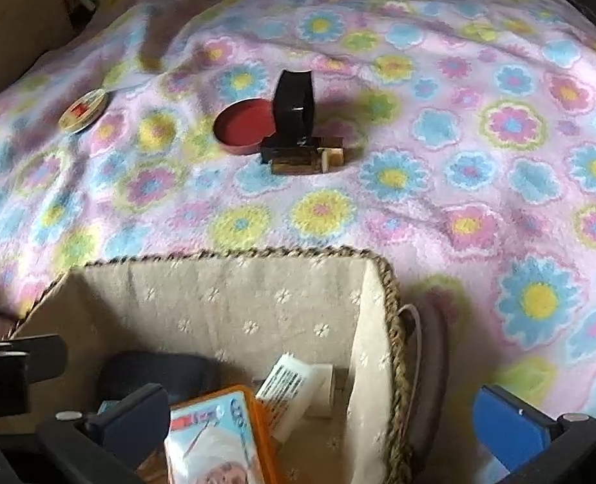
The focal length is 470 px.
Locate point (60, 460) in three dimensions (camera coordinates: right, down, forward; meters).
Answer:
(-0.041, 0.037, 0.070)

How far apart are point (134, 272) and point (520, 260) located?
0.869ft

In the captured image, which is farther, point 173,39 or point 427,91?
point 173,39

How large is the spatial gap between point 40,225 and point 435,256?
37.2 cm

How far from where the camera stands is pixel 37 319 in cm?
28.4

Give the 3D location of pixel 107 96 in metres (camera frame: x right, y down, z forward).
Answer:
(-0.240, -0.184, 0.556)

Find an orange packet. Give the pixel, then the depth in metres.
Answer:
(229,457), 0.230 metres

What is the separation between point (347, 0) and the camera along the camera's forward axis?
680 mm

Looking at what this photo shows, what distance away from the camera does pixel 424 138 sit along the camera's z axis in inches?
17.79

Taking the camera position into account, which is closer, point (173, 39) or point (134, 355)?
point (134, 355)

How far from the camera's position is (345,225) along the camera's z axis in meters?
0.365

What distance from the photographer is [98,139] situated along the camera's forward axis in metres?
0.521

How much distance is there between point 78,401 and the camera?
296 millimetres

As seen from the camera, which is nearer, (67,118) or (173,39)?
(67,118)

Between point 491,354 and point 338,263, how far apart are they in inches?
4.29

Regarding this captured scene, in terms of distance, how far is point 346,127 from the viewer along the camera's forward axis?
480 mm

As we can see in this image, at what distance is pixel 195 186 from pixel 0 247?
217mm

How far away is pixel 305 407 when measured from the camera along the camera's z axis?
0.874 feet

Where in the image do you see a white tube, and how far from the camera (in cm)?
(290, 383), 27.0 cm
